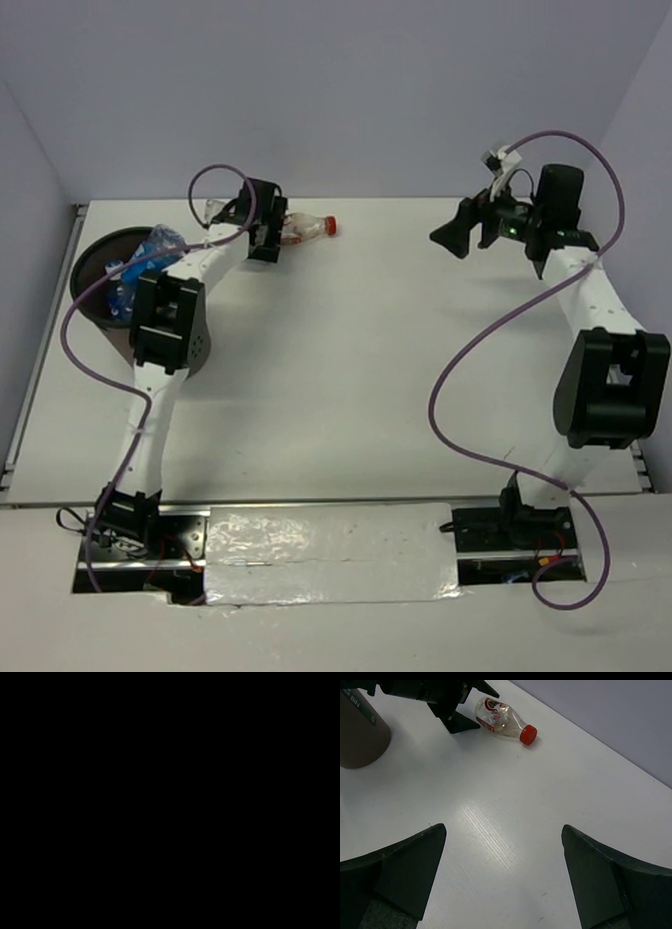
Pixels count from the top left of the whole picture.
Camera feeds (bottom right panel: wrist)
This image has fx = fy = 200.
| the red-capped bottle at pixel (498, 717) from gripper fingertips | 361 mm. |
